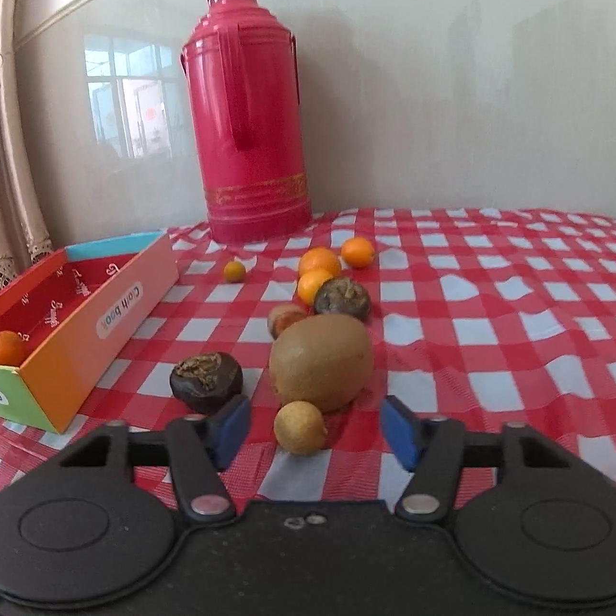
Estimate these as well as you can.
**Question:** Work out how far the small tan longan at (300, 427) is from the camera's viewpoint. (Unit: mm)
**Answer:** 161

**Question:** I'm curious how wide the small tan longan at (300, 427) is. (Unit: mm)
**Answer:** 25

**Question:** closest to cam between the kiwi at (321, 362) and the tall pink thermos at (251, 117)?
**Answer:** kiwi

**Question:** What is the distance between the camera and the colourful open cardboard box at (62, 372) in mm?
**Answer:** 193

